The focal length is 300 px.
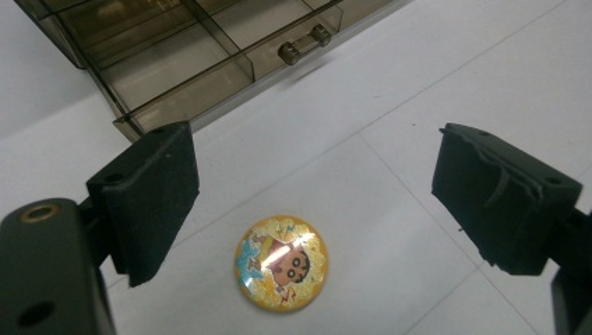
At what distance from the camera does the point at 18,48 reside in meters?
0.199

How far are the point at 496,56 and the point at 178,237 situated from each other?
0.233 m

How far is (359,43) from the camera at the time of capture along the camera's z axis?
8.24 inches

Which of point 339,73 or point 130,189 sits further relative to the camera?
point 339,73

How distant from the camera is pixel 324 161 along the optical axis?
0.170 metres

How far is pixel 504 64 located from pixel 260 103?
0.168 meters

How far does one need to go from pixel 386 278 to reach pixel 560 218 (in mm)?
91

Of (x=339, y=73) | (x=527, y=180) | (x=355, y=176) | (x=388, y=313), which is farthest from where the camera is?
(x=339, y=73)

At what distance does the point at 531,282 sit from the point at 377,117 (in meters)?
0.114

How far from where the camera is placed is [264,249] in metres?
0.143

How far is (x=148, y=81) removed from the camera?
189mm

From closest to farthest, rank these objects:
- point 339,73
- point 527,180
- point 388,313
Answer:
point 527,180 → point 388,313 → point 339,73

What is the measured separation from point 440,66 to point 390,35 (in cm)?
4.1

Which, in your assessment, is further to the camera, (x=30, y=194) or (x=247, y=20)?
(x=247, y=20)

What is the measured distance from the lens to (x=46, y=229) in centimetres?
5.9

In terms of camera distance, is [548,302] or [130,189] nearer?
[130,189]

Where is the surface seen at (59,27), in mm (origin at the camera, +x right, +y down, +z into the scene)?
(-129, -77, 165)

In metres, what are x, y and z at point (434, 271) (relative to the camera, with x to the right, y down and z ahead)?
(0.068, 0.051, 0.146)

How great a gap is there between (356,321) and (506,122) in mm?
150

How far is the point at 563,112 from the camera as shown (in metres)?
0.188

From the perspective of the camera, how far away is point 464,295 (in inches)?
5.57

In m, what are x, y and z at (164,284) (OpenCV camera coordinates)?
(-0.061, 0.054, 0.140)

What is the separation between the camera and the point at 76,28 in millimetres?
183
